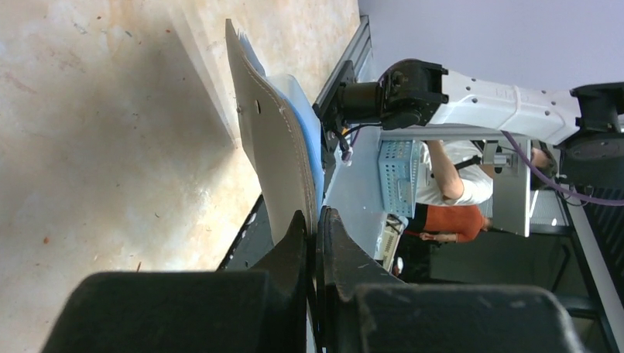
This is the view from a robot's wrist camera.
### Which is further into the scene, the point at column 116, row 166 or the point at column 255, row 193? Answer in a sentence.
When the point at column 116, row 166 and the point at column 255, row 193 are compared by camera distance, the farther is the point at column 255, row 193.

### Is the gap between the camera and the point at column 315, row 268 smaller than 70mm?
No.

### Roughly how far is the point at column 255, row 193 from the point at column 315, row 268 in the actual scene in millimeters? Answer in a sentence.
The actual distance between the point at column 255, row 193 and the point at column 315, row 268 is close to 222mm.

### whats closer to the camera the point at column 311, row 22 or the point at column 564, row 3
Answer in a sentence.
Looking at the point at column 311, row 22 and the point at column 564, row 3, the camera sits closer to the point at column 311, row 22.

